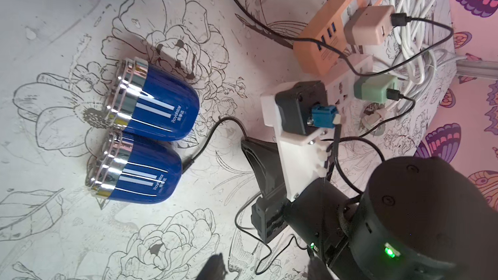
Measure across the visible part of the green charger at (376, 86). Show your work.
Actual span: about 4.2 cm
Opposite edges: (375, 75), (379, 104)
Apparent span = sqrt((379 - 375)^2 + (104 - 75)^2) = 29 px
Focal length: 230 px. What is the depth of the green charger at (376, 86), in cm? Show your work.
Depth = focal length * actual span / apparent span = 230 * 4.2 / 29 = 33.3 cm
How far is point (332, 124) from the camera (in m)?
0.159
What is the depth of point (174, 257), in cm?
28.3
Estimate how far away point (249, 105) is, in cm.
27.9
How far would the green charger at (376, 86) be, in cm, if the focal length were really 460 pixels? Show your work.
Depth = focal length * actual span / apparent span = 460 * 4.2 / 29 = 66.6 cm
